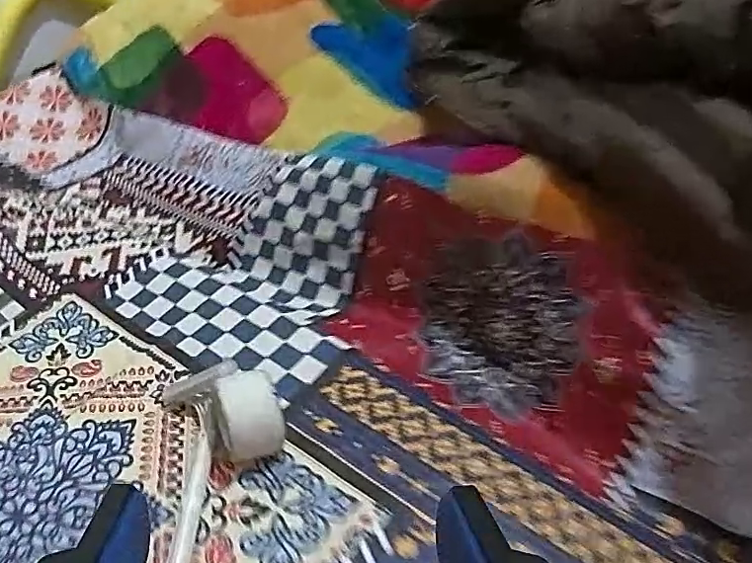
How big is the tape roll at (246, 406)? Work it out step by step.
Actual span ≈ 3.7 cm
Edges: (236, 373), (258, 457)
Span in the image = sqrt((258 - 236)^2 + (457 - 373)^2) = 87 px
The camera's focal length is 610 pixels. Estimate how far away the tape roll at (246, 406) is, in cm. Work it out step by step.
Distance = focal length * actual span / span in the image = 610 * 3.7 / 87 = 25.9 cm
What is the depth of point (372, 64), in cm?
53.2
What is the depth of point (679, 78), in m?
0.260
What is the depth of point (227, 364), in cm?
28.2
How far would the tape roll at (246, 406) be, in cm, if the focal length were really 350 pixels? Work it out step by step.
Distance = focal length * actual span / span in the image = 350 * 3.7 / 87 = 14.9 cm
